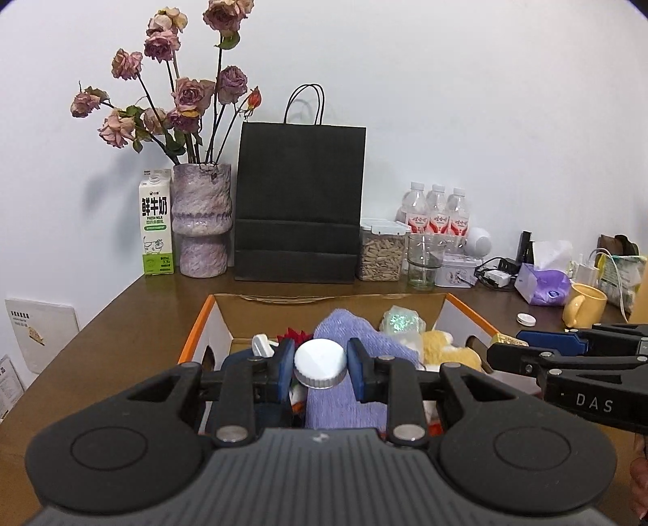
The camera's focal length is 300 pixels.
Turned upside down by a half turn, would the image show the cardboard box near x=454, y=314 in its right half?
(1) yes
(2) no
2

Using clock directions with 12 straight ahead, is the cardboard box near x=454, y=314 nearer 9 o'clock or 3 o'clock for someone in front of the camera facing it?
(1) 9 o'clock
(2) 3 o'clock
1

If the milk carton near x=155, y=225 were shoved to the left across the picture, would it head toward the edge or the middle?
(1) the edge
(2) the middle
1

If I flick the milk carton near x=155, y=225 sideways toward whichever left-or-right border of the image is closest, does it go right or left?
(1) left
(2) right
1

